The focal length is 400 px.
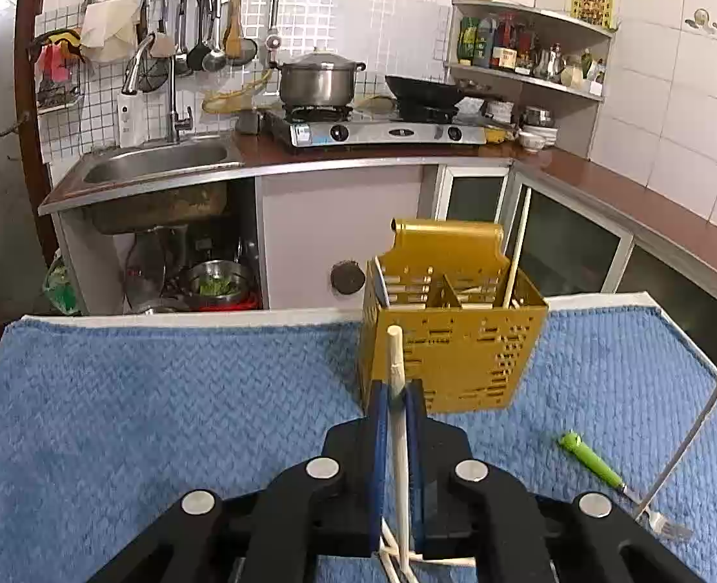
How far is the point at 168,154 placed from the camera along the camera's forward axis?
111.5 cm

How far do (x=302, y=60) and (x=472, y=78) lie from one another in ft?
3.185

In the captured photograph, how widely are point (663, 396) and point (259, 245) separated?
1.049m

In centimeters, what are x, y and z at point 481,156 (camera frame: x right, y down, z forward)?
(42.0, -47.3, 128.9)

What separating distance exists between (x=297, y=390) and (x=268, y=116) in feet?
3.823

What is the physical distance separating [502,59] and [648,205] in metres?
0.882

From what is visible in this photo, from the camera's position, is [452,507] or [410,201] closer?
[452,507]

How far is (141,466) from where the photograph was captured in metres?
0.294

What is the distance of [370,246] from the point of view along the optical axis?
1378 millimetres

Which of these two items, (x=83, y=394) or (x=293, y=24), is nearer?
(x=83, y=394)

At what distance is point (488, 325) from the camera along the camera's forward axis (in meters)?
0.318

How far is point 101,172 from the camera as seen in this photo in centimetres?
98.7

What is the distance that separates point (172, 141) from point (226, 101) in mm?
255

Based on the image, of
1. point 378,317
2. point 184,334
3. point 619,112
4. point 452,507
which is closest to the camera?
point 452,507

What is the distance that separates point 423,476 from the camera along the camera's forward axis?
7.6 cm

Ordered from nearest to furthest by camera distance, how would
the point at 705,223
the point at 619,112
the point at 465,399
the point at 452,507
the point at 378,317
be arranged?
the point at 452,507
the point at 378,317
the point at 465,399
the point at 705,223
the point at 619,112

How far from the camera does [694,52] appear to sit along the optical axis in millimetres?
918

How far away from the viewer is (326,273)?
1.357m

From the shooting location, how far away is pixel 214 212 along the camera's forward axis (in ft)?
3.652

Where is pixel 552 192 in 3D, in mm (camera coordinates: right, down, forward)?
(645, -338, 1196)

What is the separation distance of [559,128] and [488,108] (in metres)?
0.377

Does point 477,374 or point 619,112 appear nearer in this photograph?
point 477,374

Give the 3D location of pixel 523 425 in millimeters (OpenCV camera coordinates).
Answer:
(166, 137, 365)
